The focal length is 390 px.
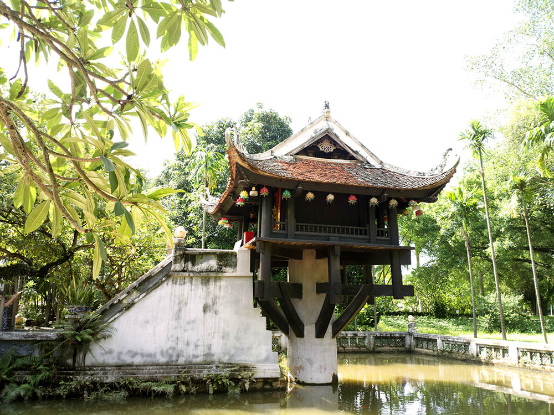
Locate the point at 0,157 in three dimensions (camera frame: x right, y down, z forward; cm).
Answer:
(-152, -27, 213)

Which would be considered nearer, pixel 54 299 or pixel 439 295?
pixel 54 299

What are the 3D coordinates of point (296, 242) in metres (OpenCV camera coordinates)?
(0.41, 0.75, 8.33)

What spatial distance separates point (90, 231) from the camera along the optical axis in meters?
2.03

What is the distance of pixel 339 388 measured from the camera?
8891 mm

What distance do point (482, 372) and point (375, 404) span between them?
219 inches

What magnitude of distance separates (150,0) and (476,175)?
85.9 feet

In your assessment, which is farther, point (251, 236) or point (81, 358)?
point (251, 236)

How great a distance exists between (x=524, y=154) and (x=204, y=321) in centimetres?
1631

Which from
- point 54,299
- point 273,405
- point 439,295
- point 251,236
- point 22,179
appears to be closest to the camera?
point 22,179

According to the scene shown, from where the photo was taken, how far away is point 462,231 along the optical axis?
19.9 metres

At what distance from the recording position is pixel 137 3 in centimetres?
200

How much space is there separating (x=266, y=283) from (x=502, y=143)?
16.6 meters

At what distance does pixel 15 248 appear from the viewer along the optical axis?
10.6 metres

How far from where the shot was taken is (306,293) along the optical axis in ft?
30.8

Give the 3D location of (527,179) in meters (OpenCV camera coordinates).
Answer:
(9.57, -1.09, 14.85)

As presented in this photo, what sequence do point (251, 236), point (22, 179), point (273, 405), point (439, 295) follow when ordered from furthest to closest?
point (439, 295) > point (251, 236) > point (273, 405) > point (22, 179)

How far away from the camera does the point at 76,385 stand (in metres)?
7.58

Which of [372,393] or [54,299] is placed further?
[54,299]

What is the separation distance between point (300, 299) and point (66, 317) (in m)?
5.13

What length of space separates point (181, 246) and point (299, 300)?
3104 millimetres

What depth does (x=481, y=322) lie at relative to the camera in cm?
1984

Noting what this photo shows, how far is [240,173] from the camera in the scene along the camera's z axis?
26.6 ft
